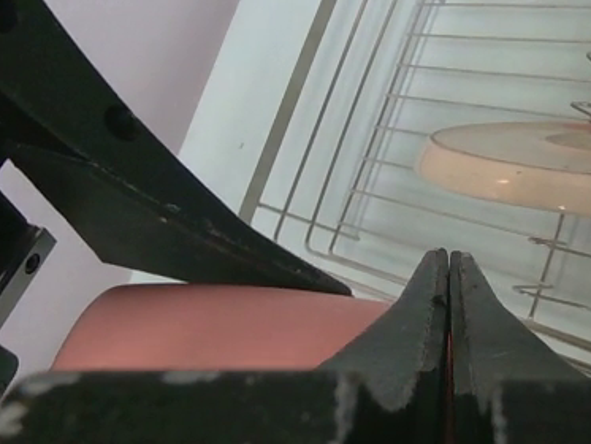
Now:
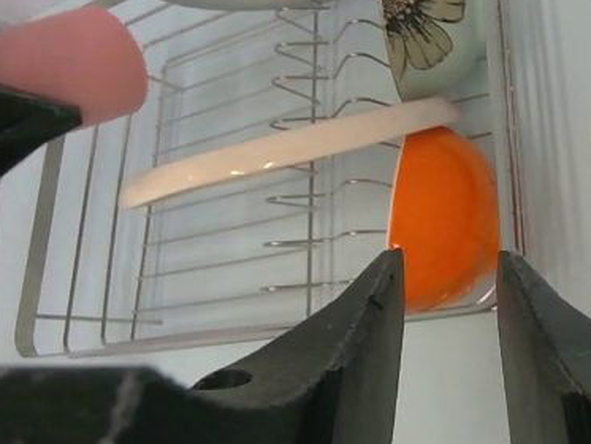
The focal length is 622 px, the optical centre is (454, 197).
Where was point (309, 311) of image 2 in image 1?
[528, 305]
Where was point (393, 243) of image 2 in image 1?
out of view
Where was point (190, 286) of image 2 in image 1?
[402, 219]
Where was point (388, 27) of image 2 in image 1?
out of view
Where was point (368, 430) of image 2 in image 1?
on the gripper
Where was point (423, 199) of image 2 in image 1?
out of view
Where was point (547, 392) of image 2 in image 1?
on the gripper
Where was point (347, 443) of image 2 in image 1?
on the gripper
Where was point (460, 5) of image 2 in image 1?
out of view
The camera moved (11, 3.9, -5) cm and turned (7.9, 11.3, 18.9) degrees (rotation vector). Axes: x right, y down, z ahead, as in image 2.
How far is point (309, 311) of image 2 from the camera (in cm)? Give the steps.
Match in image 1: (528, 305)
Lens distortion: small
Without the rotation = (528, 305) rotated by (-7.9, -11.3, -18.9) degrees = (453, 383)
Parallax in x = 453 - 309 = 144 px
Pixels from centre = 453 - 454 = -1 px
Depth = (focal length * move right - pixels from centre * move ahead) / parallax = (622 * 11 - (-1) * (-5)) / 144 = (6842 - 5) / 144 = 6837 / 144 = 47.5 cm
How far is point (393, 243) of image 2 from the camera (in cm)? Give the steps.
Match in image 1: out of view, so can't triangulate
Depth ~ 30.1 cm
